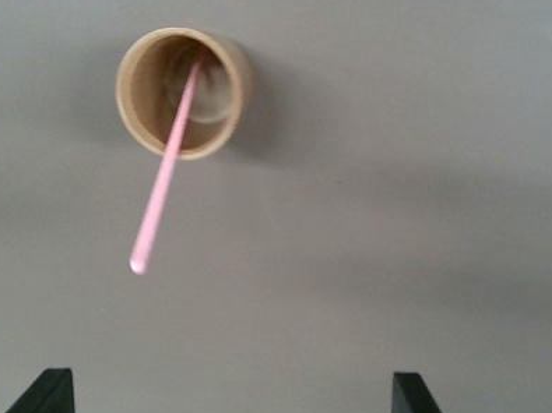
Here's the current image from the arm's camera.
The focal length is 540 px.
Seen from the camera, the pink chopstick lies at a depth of 29 cm.
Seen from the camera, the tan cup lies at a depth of 38 cm.
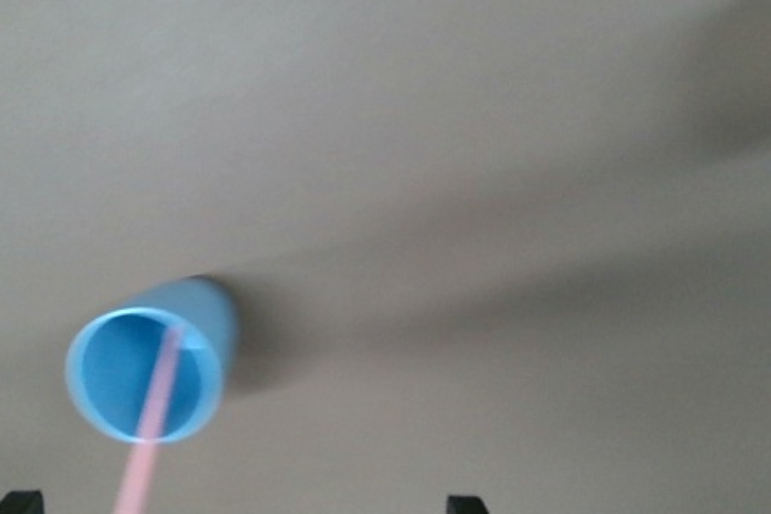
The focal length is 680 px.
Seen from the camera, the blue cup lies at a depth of 41 cm.
